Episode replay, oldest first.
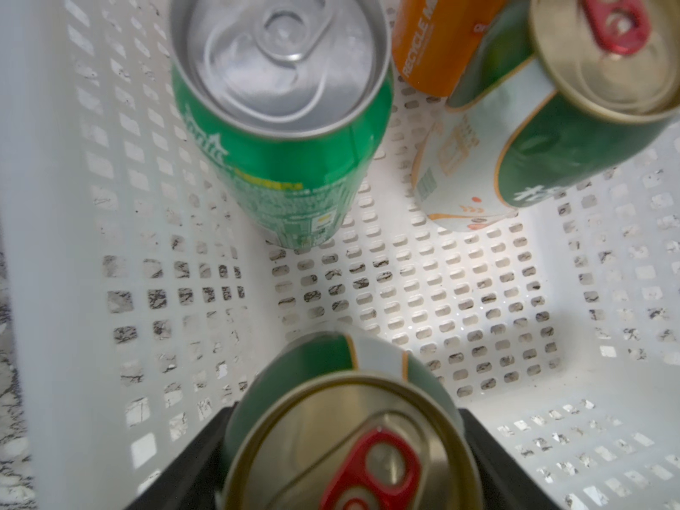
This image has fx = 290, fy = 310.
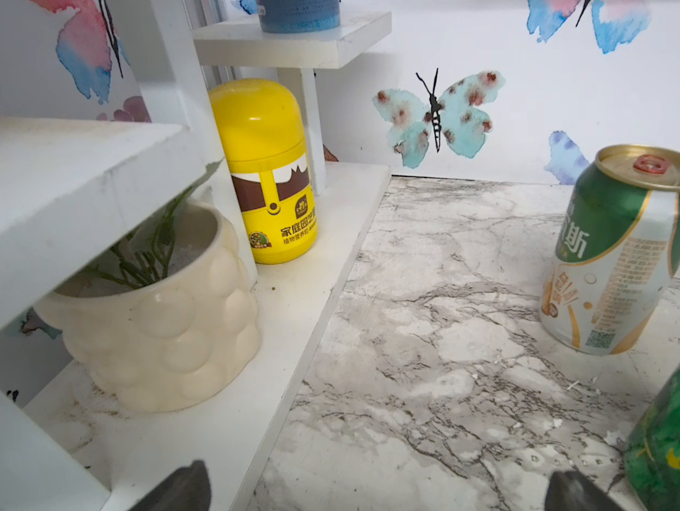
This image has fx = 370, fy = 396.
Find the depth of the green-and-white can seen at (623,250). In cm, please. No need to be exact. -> approx. 18 cm
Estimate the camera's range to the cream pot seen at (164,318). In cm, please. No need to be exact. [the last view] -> approx. 18 cm
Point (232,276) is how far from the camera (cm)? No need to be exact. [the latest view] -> approx. 21 cm
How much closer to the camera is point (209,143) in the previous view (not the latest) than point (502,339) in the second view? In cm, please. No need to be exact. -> 17 cm
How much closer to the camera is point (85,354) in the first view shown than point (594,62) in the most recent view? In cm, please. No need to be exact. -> 30 cm
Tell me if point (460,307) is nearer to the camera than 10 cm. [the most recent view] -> no
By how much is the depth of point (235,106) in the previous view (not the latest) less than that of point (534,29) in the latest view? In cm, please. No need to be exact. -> 31 cm
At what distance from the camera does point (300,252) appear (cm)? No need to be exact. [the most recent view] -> approx. 31 cm
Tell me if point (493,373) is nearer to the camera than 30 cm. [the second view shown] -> yes
